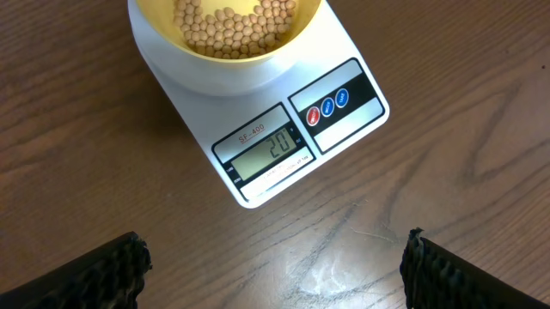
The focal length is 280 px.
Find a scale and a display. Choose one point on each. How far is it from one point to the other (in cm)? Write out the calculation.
Scale: at (285, 111), depth ≈ 22.6 cm
Display: at (270, 150), depth ≈ 22.6 cm
Gap in the image plane ≈ 3.4 cm
Depth gap = 22.6 - 22.6 = 0.0 cm
Total distance = sqrt(gap in the image plane^2 + depth gap^2) = sqrt(3.4^2 + 0.0^2) = 3.4 cm
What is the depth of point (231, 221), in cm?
24.0
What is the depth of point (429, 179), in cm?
25.6
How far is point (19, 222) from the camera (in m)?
0.23
